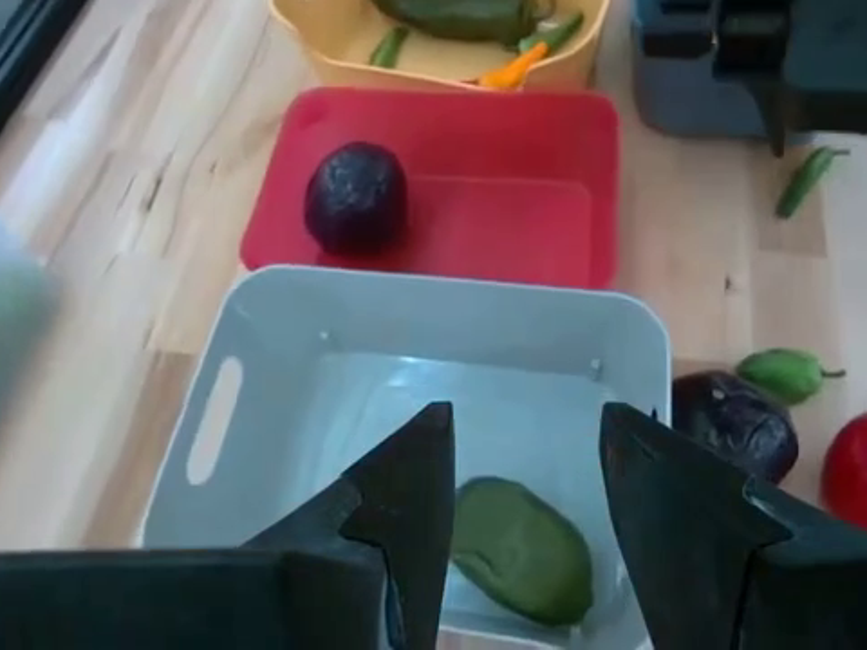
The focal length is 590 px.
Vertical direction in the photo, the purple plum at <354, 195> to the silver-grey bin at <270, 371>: down.
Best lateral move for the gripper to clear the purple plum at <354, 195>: right.
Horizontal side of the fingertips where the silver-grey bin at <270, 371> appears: left
